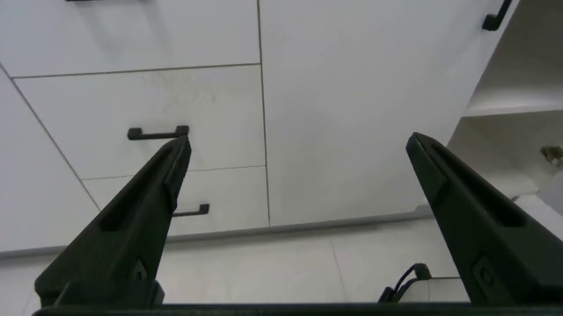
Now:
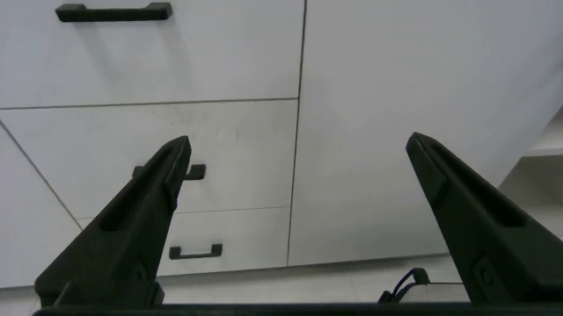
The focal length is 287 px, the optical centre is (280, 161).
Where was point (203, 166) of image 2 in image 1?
[186, 127]
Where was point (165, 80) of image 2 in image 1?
[150, 50]
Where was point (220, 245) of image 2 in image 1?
[207, 205]
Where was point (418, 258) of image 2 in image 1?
[392, 222]
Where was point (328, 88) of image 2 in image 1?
[284, 54]
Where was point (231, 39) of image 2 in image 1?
[201, 14]
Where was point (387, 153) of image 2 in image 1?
[343, 112]
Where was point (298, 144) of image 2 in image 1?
[265, 105]
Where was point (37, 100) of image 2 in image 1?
[47, 69]
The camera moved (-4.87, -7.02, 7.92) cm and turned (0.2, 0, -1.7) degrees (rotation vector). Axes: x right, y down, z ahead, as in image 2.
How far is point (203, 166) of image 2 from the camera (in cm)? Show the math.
In image 1: (186, 127)
Lens distortion: small
With the camera's turn undone = (186, 127) rotated by (-0.2, 0, 1.7) degrees = (187, 125)
Parallax in y = 125 - 166 = -41 px
Pixels from centre = 125 - 161 = -36 px
Depth = (focal length × move down - pixels from centre × move ahead) / parallax = (287 × (-7.02) - (-36) × 7.92) / (-41) = (-2014.74 - (-285.12)) / (-41) = -1729.62 / (-41) = 42.2 cm
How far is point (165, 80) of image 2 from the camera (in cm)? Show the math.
In image 1: (150, 50)
Lens distortion: small
With the camera's turn undone = (150, 50) rotated by (-0.2, 0, 1.7) degrees = (154, 47)
Parallax in y = 47 - 80 = -33 px
Pixels from centre = 47 - 161 = -114 px
Depth = (focal length × move down - pixels from centre × move ahead) / parallax = (287 × (-7.02) - (-114) × 7.92) / (-33) = (-2014.74 - (-902.88)) / (-33) = -1111.86 / (-33) = 33.7 cm
